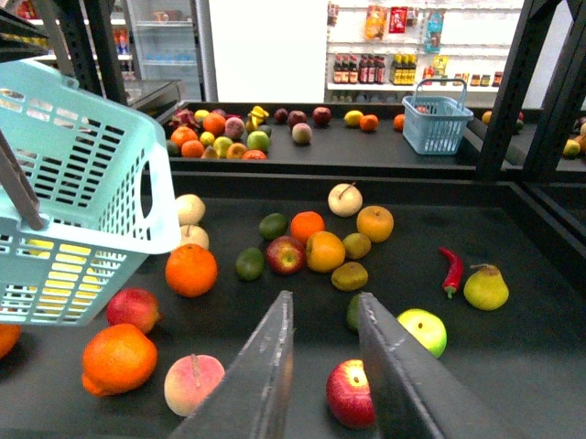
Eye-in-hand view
**Question:** Looking at this photo, what's the depth of the point at [487, 135]?
A) 100.0 cm
B) 48.0 cm
C) 433.6 cm
D) 208.3 cm
**Answer:** A

**Question:** The point at [112, 244] closer than 60 cm to the lens?
A) No
B) Yes
**Answer:** B

**Question:** Estimate how far from the lens the point at [159, 393] is.
A) 53.1 cm
B) 89.2 cm
**Answer:** A

**Question:** Report the point-to-point distance between the point at [427, 346] and the point at [180, 154].
A) 291.0 cm
B) 110.8 cm
C) 68.4 cm
D) 179.6 cm
**Answer:** B

**Question:** Would the point at [427, 346] be more than 80 cm from the camera in this shot?
A) Yes
B) No
**Answer:** B

**Question:** Please determine how far apart the point at [553, 419] and the point at [410, 347] are.
A) 443.5 cm
B) 59.9 cm
C) 116.8 cm
D) 227.6 cm
**Answer:** B

